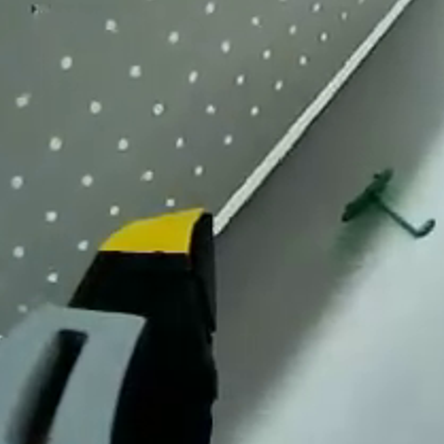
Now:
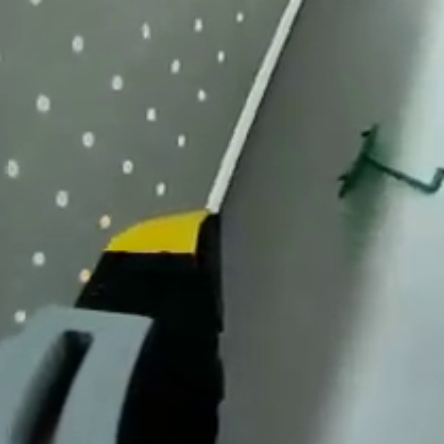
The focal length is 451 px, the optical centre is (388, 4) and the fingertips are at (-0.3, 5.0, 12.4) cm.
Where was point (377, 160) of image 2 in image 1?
[383, 200]
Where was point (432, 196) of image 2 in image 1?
[420, 240]
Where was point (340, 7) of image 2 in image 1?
[373, 95]
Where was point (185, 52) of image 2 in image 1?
[223, 100]
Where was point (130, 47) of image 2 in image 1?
[175, 86]
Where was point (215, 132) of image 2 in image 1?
[232, 172]
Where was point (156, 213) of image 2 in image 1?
[154, 213]
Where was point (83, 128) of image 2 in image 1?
[119, 136]
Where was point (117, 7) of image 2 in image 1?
[172, 52]
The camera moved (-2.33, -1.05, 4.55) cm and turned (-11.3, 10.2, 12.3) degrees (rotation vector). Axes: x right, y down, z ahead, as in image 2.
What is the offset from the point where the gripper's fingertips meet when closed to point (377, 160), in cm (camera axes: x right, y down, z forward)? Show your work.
Same point in image 1: (383, 200)
Lens distortion: too large to triangulate
Estimated depth ≈ 22.4 cm
Right of the camera ≈ -0.5 cm
Down from the camera ≈ 8.1 cm
Offset = (right, down, depth) − fingertips = (-0.5, 8.1, 22.4) − (-0.3, 5.0, 12.4) = (-0.2, 3.1, 10.0) cm
Would closing now pinch that exact spot? no
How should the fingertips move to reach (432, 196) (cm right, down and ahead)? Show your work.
Same point in image 1: (420, 240)
Lens distortion: too large to triangulate
Estimated depth ≈ 20.6 cm
Right of the camera ≈ 2.2 cm
Down from the camera ≈ 9.4 cm
Offset = (right, down, depth) − fingertips = (2.2, 9.4, 20.6) − (-0.3, 5.0, 12.4) = (2.5, 4.4, 8.2) cm
Would closing now pinch that exact spot? no
